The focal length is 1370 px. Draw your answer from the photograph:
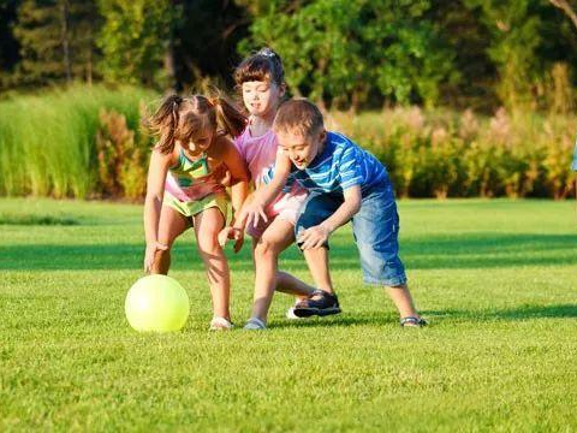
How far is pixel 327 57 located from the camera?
4362 cm

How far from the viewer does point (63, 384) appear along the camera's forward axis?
17.9ft

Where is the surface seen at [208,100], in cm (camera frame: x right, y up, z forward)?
(-46, 66, 784)

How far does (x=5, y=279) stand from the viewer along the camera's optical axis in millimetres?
10177

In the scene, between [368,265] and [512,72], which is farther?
[512,72]

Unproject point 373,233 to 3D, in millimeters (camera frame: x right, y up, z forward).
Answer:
(487, -100, 7858)

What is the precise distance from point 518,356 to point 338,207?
1788mm

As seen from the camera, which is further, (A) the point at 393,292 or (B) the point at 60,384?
(A) the point at 393,292

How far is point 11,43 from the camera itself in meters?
49.1

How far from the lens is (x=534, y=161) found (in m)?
29.0

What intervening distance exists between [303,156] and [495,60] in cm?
4353

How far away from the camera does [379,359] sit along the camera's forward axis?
248 inches

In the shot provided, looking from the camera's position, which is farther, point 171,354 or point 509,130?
point 509,130

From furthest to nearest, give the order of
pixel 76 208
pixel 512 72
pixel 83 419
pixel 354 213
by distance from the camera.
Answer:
pixel 512 72 > pixel 76 208 > pixel 354 213 > pixel 83 419

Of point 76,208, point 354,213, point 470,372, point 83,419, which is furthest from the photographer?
point 76,208

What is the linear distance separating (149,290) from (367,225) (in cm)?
139

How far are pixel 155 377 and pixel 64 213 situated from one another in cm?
1461

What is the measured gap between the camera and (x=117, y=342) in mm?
6748

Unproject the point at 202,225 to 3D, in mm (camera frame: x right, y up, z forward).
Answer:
(-491, -52, 7822)

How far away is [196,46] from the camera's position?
158 ft

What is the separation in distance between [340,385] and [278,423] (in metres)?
0.79

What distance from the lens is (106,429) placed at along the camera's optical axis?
4701 millimetres

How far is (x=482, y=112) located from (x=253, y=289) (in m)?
41.6
